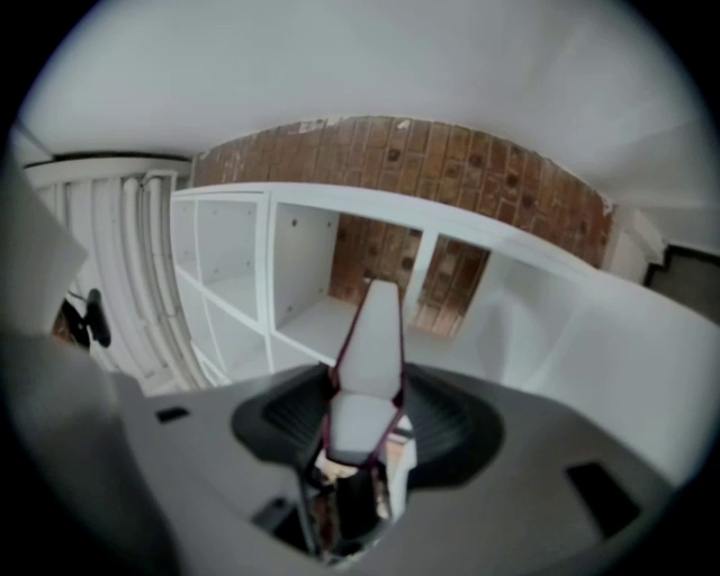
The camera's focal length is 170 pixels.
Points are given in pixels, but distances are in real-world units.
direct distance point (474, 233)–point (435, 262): 32.4 cm
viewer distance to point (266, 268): 27.8 cm
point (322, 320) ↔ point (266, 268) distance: 18.3 cm
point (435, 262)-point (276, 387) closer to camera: point (276, 387)
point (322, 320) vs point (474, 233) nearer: point (474, 233)
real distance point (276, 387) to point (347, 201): 20.3 cm
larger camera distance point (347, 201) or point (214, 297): point (214, 297)
